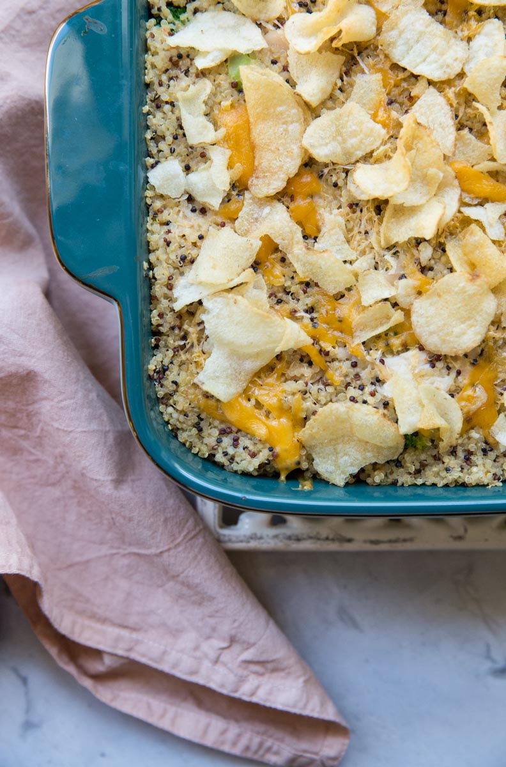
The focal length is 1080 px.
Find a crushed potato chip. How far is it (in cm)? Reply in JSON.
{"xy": [273, 128], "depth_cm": 42.6}
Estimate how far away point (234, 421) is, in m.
0.433
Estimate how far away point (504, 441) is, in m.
0.428
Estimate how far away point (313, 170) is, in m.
0.436
